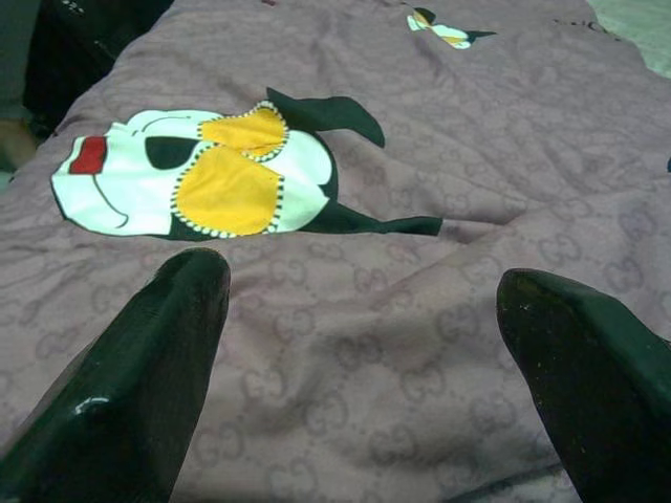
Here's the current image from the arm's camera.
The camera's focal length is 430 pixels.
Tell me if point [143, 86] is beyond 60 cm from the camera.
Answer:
no
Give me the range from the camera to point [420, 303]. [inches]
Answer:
Maybe 6.4 in.
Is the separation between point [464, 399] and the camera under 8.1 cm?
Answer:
no
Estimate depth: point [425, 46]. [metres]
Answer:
0.492 m from the camera.
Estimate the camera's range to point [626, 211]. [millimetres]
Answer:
It's about 191 mm away.
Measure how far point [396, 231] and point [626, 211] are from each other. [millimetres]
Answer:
106 mm or so.
